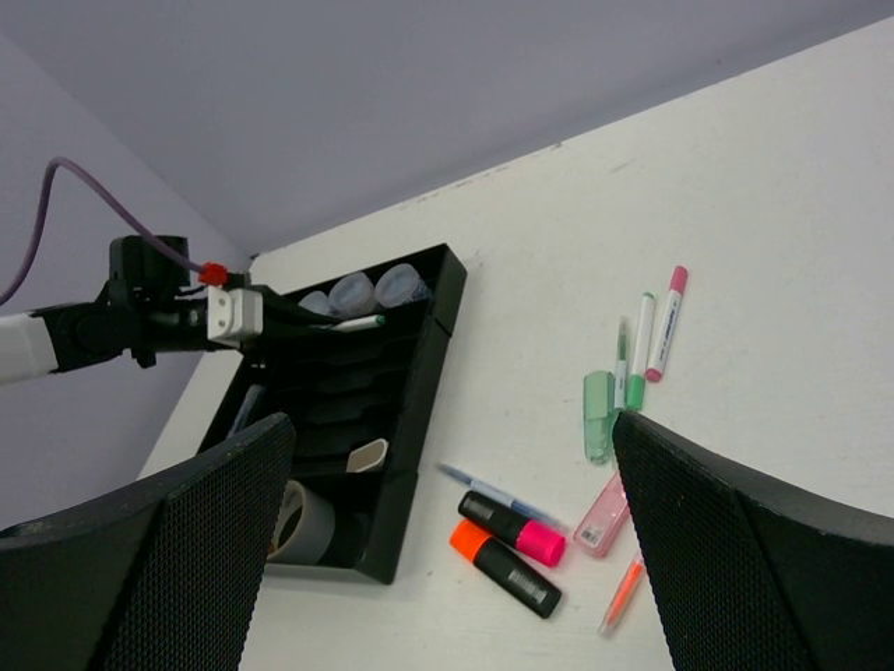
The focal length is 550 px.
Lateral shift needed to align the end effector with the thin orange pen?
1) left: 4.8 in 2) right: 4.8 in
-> 2
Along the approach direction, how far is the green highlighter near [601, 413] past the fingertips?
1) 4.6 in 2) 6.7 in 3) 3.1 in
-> 2
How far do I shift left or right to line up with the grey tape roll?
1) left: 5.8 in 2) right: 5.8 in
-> 1
